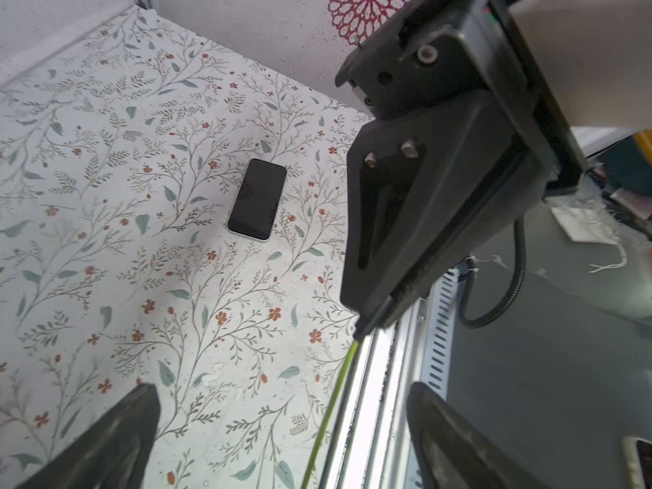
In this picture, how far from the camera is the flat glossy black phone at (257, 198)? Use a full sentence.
Seen from the camera, the flat glossy black phone at (257, 198) lies at a depth of 43.2 centimeters.
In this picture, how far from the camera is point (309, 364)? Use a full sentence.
Seen from the camera, point (309, 364) lies at a depth of 35.8 centimeters.
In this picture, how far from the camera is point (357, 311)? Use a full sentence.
Seen from the camera, point (357, 311) lies at a depth of 10.7 centimeters.
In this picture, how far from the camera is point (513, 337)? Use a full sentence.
Seen from the camera, point (513, 337) lies at a depth of 47.6 centimeters.
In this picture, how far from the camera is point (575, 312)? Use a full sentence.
Seen from the camera, point (575, 312) lies at a depth of 53.6 centimeters.
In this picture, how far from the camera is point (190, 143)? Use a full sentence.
Seen from the camera, point (190, 143) lies at a depth of 44.7 centimeters.
